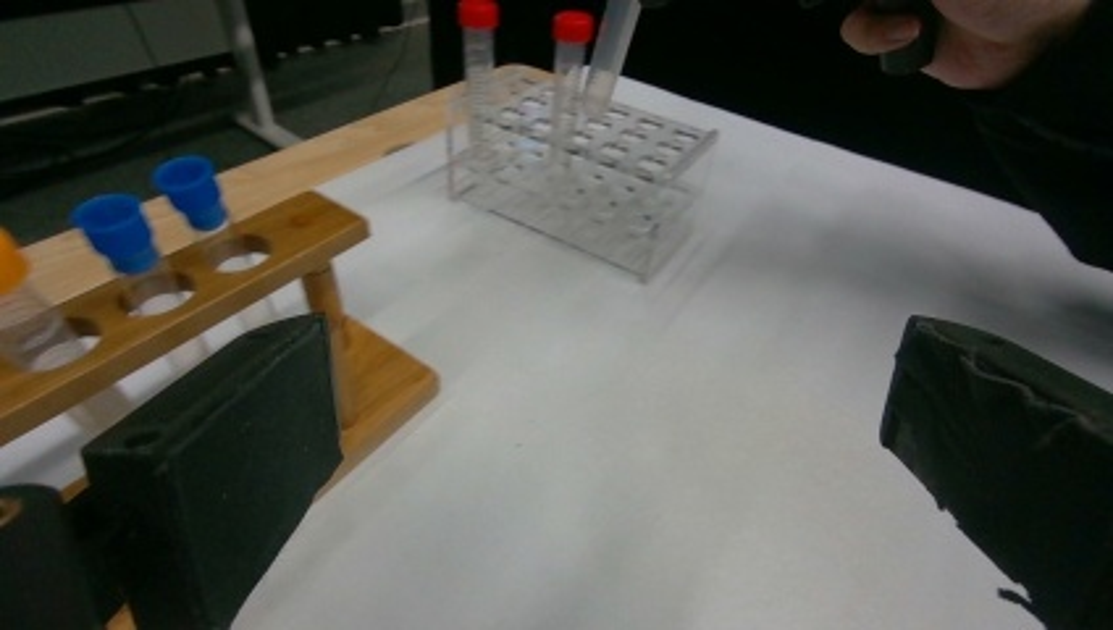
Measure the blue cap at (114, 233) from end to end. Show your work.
Physical size ≈ 2.3 cm
Endpoints: (100, 195), (129, 274)
Size in the image = √((129 - 100)² + (274 - 195)²) = 84 px
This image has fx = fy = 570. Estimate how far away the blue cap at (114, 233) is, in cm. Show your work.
Depth = focal length · physical size / size in the image = 570 · 2.3 / 84 = 15.6 cm
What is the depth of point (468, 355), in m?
0.29
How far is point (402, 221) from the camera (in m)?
0.38
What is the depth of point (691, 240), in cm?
39.1
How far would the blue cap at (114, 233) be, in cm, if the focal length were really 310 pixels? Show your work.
Depth = focal length · physical size / size in the image = 310 · 2.3 / 84 = 8.5 cm
